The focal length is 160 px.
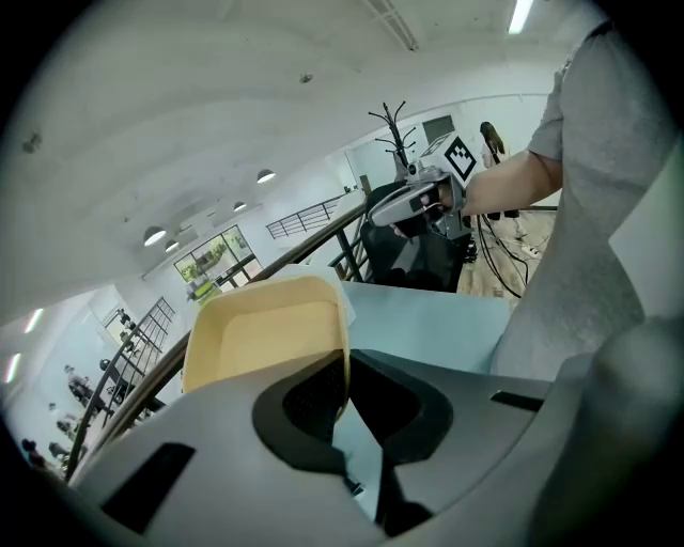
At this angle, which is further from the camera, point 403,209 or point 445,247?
point 445,247

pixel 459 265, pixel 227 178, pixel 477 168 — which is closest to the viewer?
pixel 477 168

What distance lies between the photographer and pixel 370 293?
738 millimetres

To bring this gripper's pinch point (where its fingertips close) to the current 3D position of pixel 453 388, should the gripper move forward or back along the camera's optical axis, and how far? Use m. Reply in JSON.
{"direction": "back", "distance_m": 0.060}

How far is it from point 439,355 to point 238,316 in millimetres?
486

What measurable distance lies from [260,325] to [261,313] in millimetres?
12

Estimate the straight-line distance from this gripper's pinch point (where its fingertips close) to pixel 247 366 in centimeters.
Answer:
12.1

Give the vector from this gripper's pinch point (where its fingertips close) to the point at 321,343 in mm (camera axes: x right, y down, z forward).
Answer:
(-28, 12, 30)

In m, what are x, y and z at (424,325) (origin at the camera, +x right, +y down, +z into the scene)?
(0.269, 0.177, 0.490)

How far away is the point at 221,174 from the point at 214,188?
2.165 feet

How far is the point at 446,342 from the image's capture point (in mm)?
409

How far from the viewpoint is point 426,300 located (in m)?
0.571

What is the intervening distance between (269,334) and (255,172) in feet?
19.966

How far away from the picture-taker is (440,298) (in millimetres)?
549

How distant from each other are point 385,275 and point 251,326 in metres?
0.770

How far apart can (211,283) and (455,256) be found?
83.0cm

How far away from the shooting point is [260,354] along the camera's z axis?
0.471 ft

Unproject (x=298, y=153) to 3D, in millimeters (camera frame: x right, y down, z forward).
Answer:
(-1281, -3401, 3911)

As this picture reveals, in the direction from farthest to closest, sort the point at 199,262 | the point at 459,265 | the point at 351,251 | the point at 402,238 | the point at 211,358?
the point at 199,262
the point at 351,251
the point at 402,238
the point at 459,265
the point at 211,358

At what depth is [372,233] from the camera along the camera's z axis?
2.678 feet

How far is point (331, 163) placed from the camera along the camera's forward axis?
4.106 m

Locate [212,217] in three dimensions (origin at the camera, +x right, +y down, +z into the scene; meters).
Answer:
(-4.791, -2.006, 4.770)

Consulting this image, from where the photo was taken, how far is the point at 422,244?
0.663 metres

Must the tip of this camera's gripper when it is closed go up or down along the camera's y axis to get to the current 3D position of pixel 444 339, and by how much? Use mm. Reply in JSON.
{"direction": "down", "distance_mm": 149}

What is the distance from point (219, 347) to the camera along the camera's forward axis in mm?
146

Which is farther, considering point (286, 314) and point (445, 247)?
point (445, 247)

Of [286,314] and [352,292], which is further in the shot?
[352,292]
